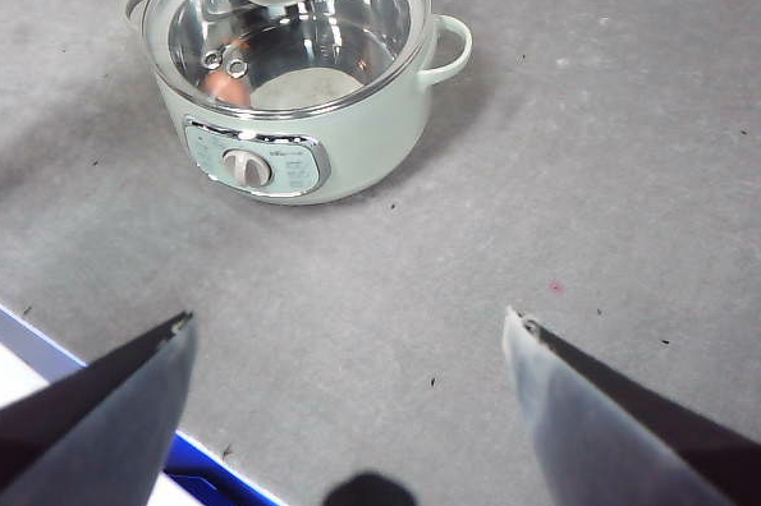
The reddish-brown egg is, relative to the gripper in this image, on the left.
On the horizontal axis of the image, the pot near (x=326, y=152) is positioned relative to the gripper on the left.
